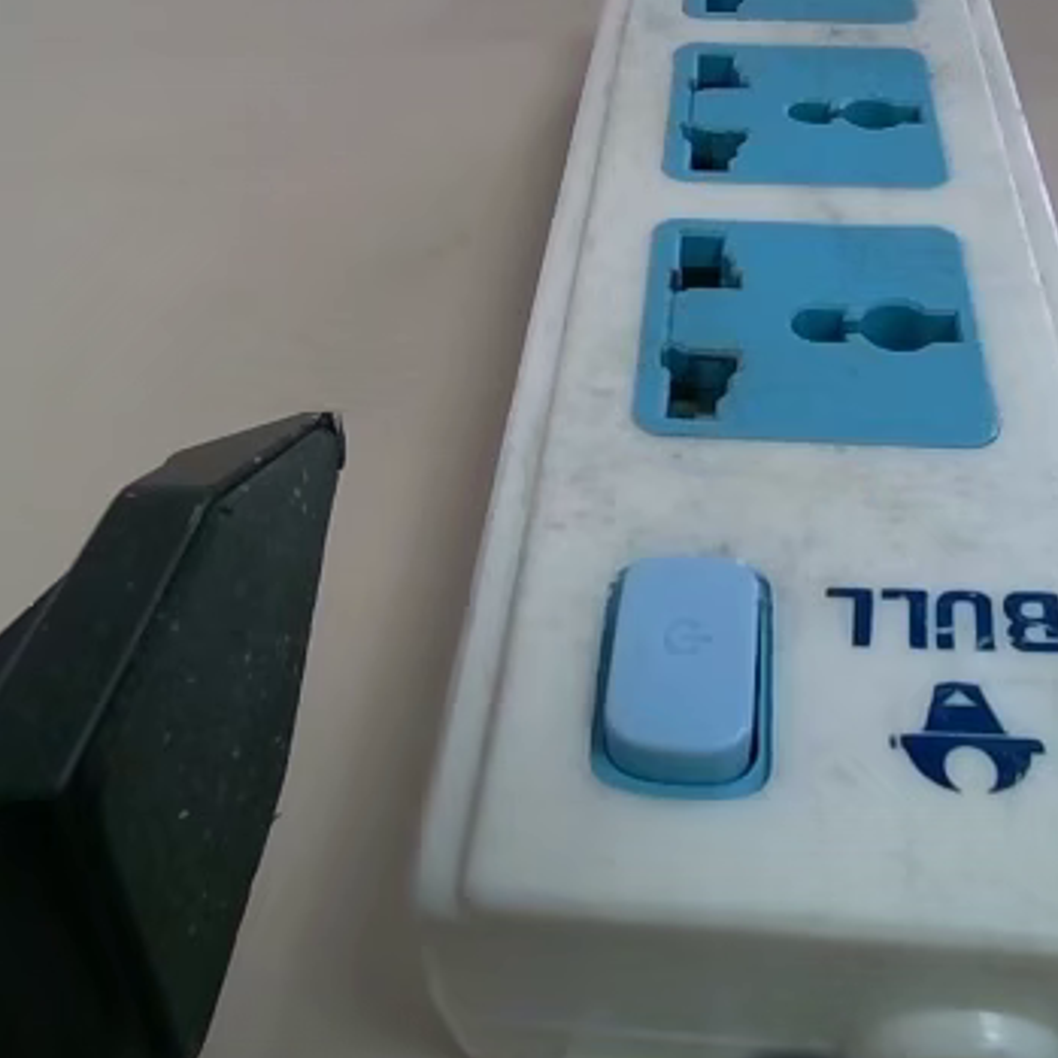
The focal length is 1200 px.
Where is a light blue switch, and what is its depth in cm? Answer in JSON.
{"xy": [686, 619], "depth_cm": 8.6}
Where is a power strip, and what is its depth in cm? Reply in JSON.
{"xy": [829, 759], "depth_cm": 8.1}
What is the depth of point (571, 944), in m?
0.077
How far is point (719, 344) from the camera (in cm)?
11.2
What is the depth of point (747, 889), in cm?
7.5
